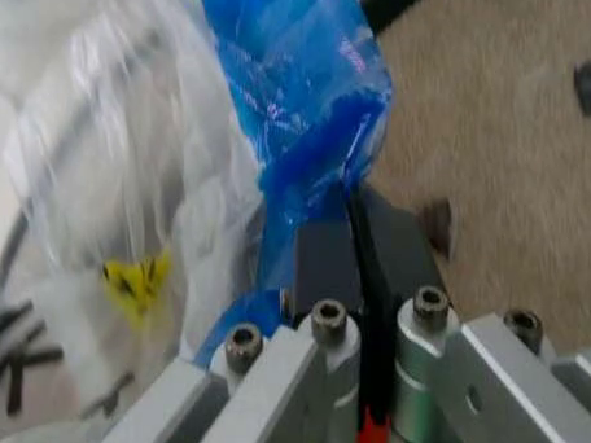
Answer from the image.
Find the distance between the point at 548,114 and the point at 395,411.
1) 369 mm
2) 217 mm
1
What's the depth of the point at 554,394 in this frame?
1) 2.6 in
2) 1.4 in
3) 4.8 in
1
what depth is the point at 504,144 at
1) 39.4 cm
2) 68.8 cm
1
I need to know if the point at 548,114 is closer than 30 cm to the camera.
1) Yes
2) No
2
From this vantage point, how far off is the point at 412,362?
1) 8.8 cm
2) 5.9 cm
1
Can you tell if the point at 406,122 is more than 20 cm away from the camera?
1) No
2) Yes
2
